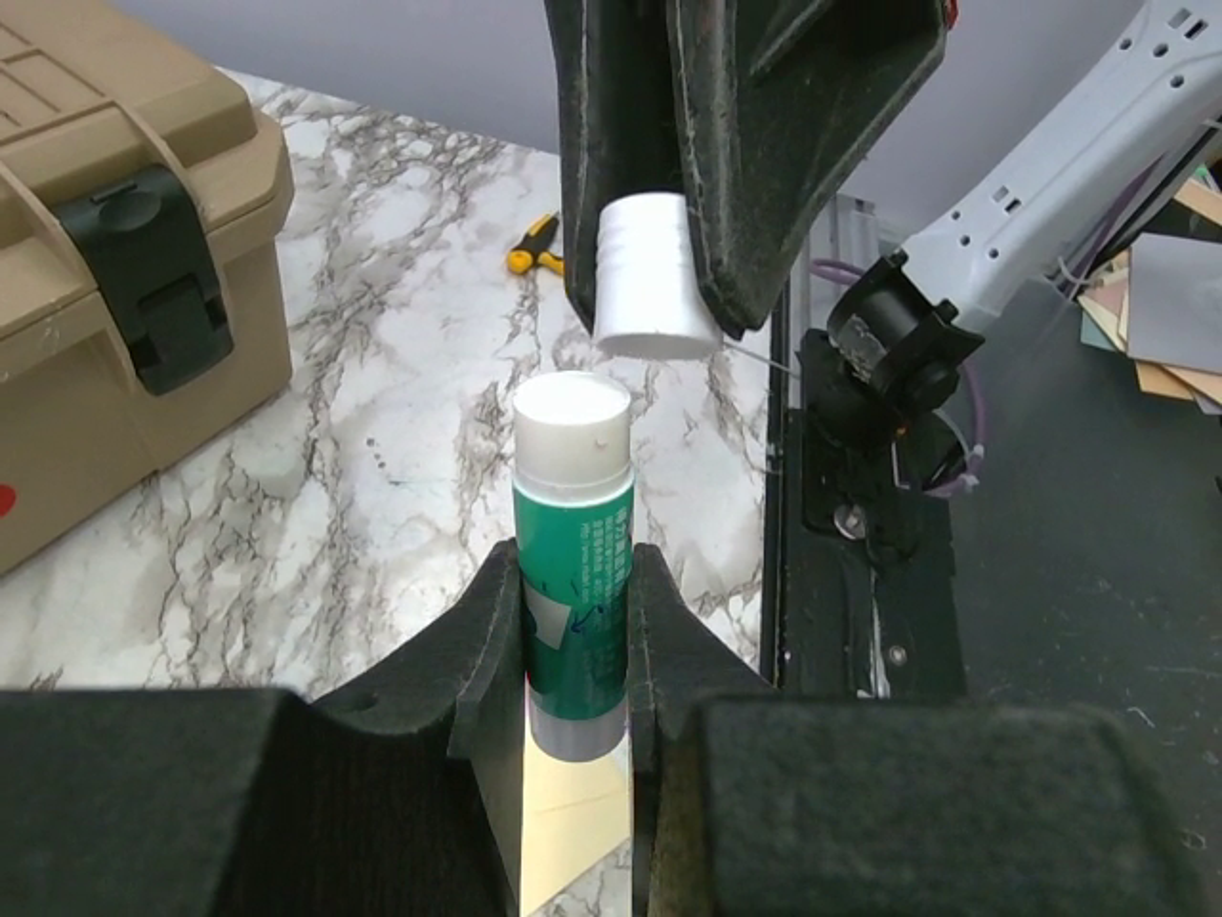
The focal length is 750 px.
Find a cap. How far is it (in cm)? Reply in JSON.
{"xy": [652, 287], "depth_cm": 10.6}
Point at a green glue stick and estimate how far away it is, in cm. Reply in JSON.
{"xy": [573, 554], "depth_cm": 11.4}
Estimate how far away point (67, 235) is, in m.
0.288
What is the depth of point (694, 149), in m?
0.103
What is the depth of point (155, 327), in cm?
33.9
